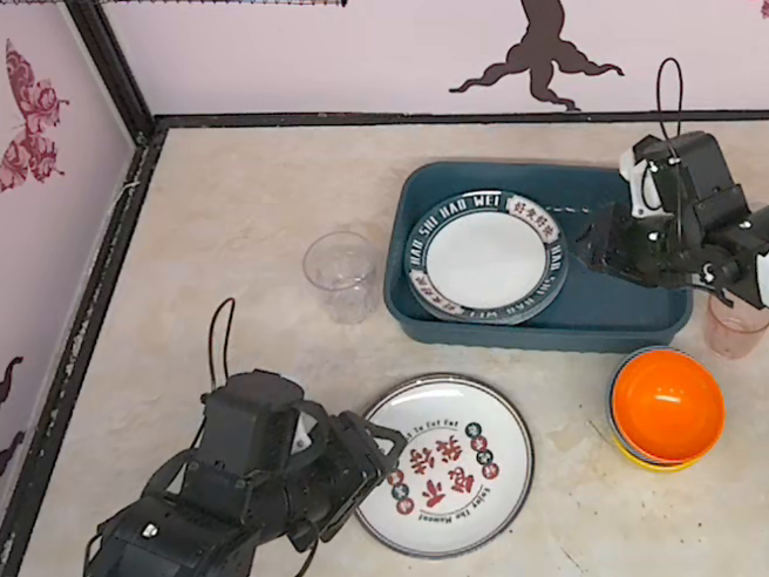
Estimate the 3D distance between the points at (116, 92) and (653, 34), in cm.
75.8
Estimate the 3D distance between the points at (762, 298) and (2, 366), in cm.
82.9
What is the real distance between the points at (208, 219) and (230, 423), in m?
0.610
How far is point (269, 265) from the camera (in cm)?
110.0
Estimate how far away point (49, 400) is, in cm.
102.6
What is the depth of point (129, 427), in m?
0.954
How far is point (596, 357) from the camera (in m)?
0.993
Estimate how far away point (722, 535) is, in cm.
87.3
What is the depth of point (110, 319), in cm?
103.5
